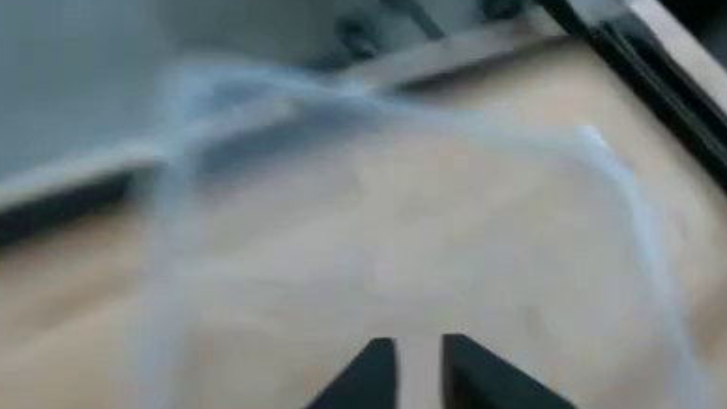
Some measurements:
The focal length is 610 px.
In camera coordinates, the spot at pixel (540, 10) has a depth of 26 inches.
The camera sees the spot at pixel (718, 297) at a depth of 21 inches.
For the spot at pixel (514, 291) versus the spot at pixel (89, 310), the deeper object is the spot at pixel (514, 291).
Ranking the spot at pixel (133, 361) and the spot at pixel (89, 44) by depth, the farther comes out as the spot at pixel (89, 44).
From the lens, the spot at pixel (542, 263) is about 19 inches away.
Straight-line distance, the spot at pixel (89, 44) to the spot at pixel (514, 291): 57 inches.
